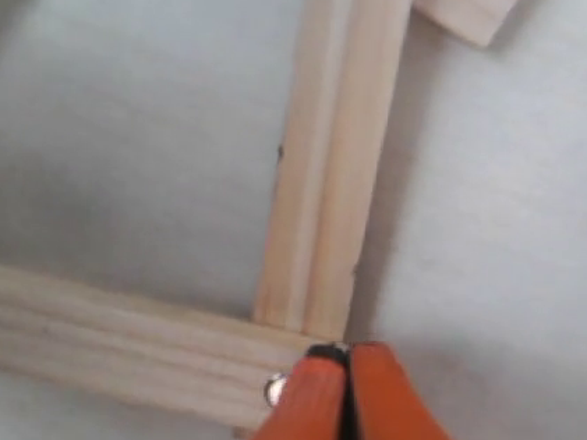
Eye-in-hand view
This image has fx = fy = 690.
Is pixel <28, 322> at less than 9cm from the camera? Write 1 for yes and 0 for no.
0
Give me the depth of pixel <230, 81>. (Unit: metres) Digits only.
0.131
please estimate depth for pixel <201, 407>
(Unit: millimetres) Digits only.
126
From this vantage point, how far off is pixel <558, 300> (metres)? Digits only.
0.133
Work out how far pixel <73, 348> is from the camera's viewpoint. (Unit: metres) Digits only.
0.126
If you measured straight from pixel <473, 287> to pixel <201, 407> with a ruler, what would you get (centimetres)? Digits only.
5.6
